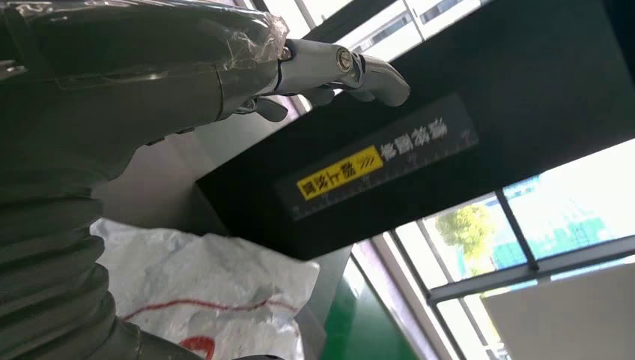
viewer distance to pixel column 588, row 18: 21.6 cm.
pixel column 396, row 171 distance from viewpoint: 28.6 cm.
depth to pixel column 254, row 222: 34.7 cm.
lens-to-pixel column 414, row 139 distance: 27.4 cm.
